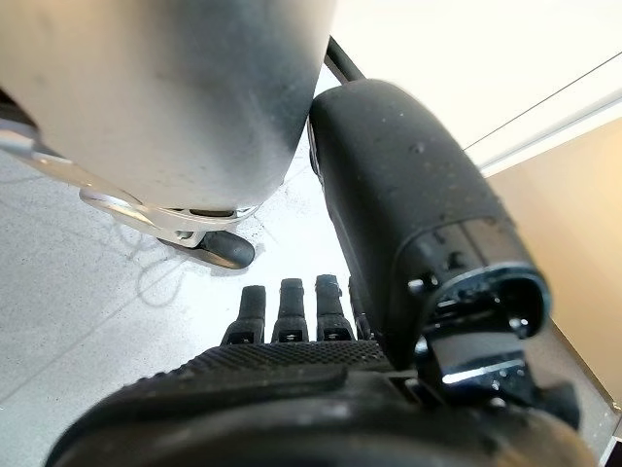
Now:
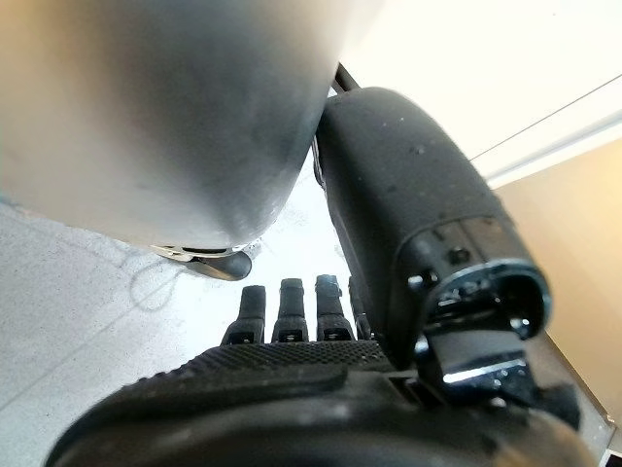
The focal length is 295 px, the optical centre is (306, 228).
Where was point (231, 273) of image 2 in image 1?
[235, 261]
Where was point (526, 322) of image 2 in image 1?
on the gripper
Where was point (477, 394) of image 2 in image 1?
on the gripper
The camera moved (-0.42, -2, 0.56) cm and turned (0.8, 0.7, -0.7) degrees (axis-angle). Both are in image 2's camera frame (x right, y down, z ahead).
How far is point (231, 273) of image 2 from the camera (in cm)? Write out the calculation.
Same point in image 1: (235, 261)
Lens distortion: small
With the camera's turn undone = (235, 261) rotated by (-0.8, -0.7, 0.7) degrees = (231, 264)
Shift in y = 264 - 273 = -9 px, too small to triangulate
Depth: about 67.1 cm
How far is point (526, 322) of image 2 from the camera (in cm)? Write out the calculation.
Same point in image 1: it moves with the camera, so can't triangulate
Depth: about 5.3 cm
